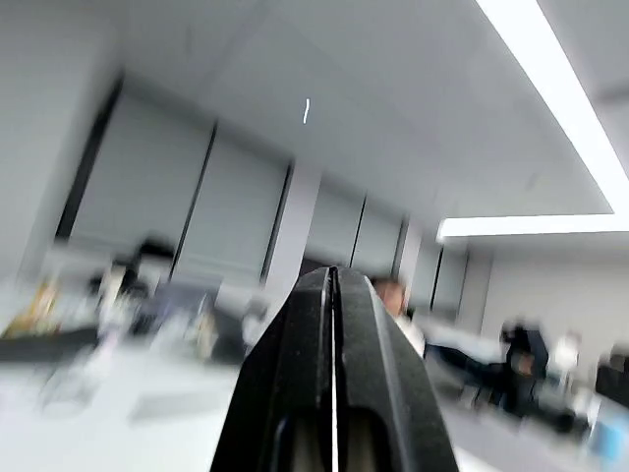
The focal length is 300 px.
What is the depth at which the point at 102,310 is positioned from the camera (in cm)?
132.6

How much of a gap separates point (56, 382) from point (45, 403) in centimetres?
12.1

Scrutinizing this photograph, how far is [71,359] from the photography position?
2.498ft

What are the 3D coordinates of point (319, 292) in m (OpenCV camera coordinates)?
(-0.001, 0.009, 0.076)

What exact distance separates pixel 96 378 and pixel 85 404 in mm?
156

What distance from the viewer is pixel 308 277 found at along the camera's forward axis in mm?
84

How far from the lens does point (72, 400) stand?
0.666 m

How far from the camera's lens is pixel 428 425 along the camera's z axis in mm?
52

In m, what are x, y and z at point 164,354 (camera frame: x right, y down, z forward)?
(-0.591, 0.363, 1.099)

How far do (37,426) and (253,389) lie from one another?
779mm

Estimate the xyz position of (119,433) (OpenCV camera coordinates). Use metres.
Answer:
(-0.409, 0.352, 0.591)

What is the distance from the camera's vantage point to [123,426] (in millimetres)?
617

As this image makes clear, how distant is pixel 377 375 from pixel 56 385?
96.4cm

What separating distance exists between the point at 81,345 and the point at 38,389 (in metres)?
0.186

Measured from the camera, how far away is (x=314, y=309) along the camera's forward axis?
71mm

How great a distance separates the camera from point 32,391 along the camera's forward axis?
0.657 metres

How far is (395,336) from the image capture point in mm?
66
